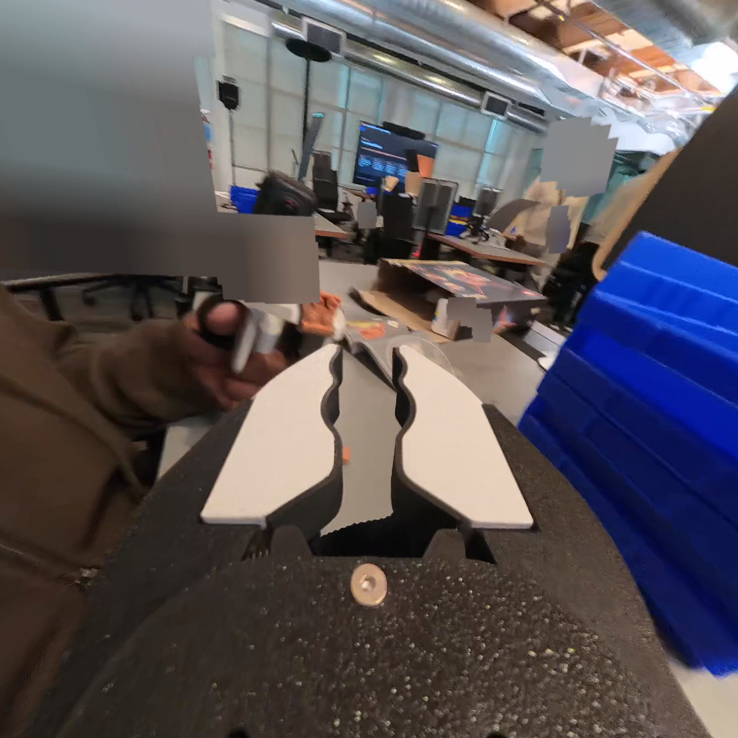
The distance from the camera to pixel (255, 37) is 466 cm.
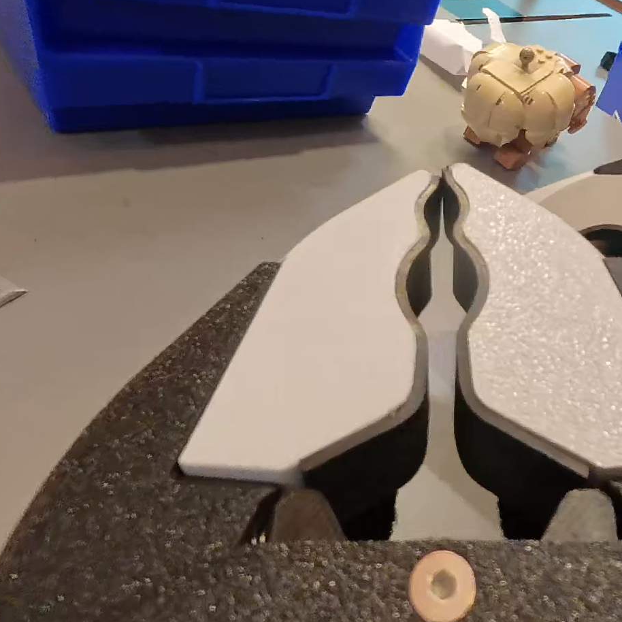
The distance from the camera to pixel (473, 109) is 33 cm.
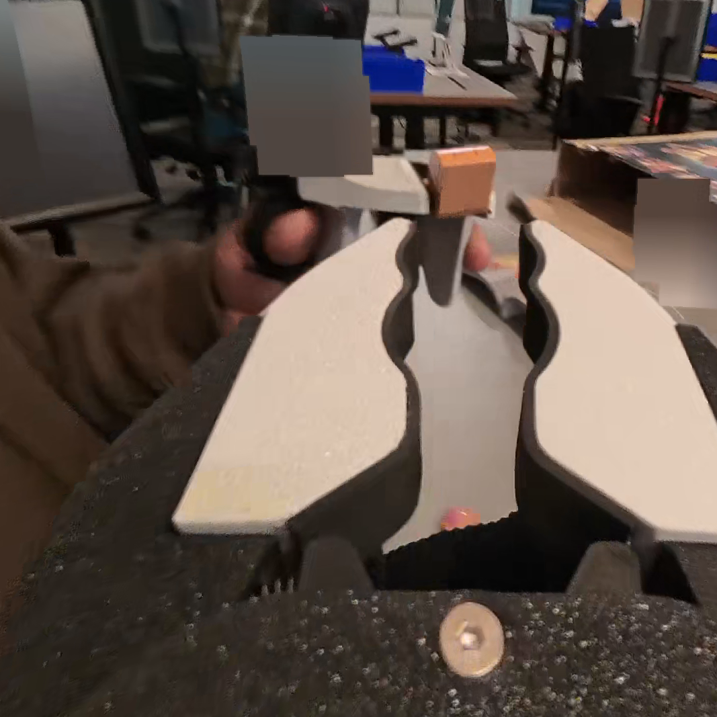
The distance from the camera to pixel (103, 375) is 34 cm.
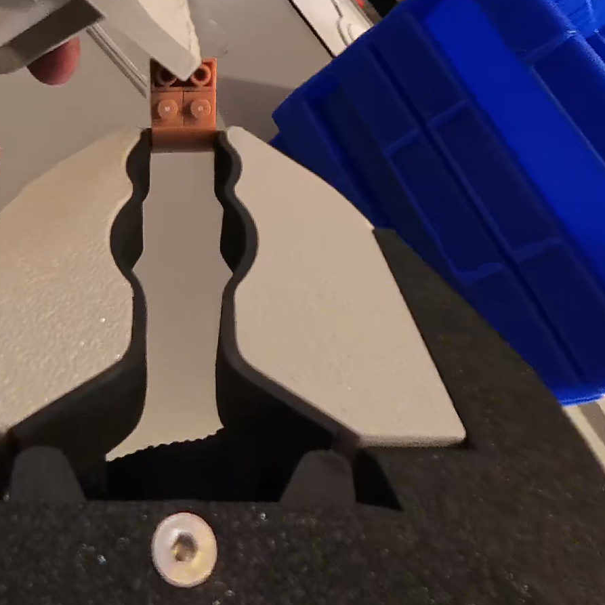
The distance from the camera to pixel (566, 98) is 26 cm.
